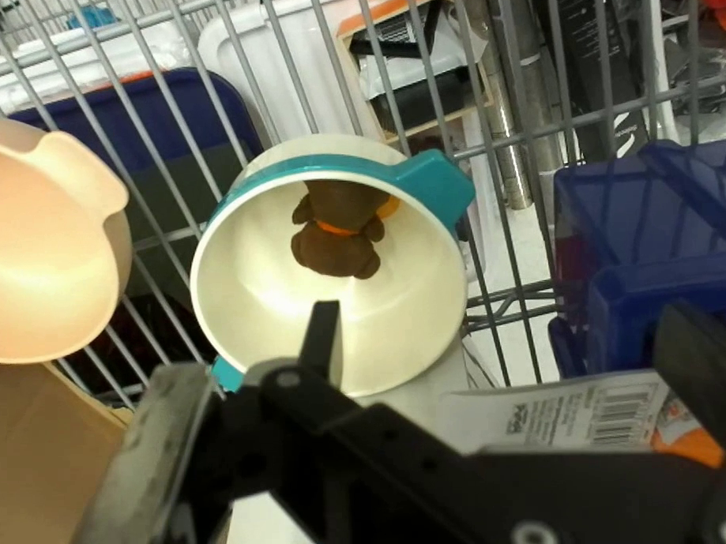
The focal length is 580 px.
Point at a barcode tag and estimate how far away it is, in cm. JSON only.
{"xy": [593, 410], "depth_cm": 18.6}
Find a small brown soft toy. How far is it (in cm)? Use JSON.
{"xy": [337, 213], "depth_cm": 26.9}
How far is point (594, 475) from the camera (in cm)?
8.8
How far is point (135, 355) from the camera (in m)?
0.360
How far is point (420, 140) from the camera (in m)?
0.685
